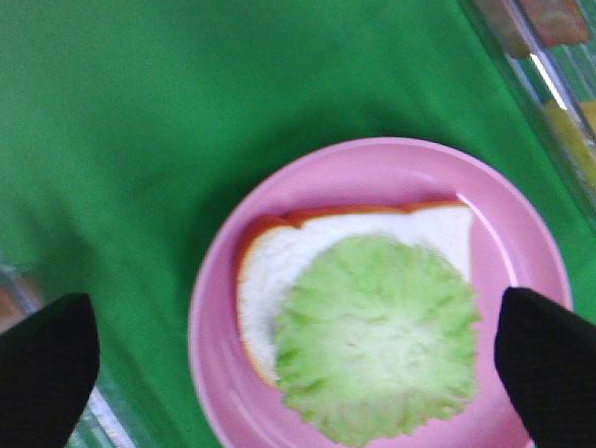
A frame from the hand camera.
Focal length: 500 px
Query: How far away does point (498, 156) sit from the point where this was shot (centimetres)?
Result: about 30.1 cm
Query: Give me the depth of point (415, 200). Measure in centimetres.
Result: about 28.5 cm
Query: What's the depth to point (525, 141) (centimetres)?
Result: about 30.2 cm
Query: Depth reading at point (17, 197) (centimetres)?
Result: about 26.2 cm
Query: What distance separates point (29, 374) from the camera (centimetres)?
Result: about 9.4 cm
